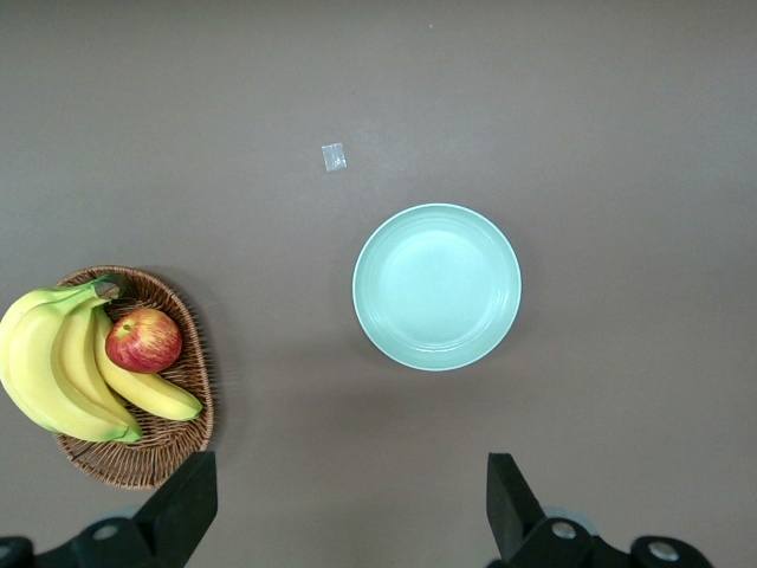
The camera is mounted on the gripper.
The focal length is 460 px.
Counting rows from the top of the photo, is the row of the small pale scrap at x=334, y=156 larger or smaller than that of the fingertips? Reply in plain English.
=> The row number is smaller for the small pale scrap at x=334, y=156.
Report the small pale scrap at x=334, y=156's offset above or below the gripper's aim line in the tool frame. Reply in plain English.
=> The up/down offset of the small pale scrap at x=334, y=156 from the tool axis, in the gripper's own frame, is 18.6 cm up.
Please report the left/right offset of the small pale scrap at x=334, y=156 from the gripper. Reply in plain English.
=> Compared with the fingertips, the small pale scrap at x=334, y=156 sits off to the side by 4.8 cm to the left.
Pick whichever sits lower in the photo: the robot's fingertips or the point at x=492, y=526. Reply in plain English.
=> In the photo, the point at x=492, y=526 appears lower than the robot's fingertips.
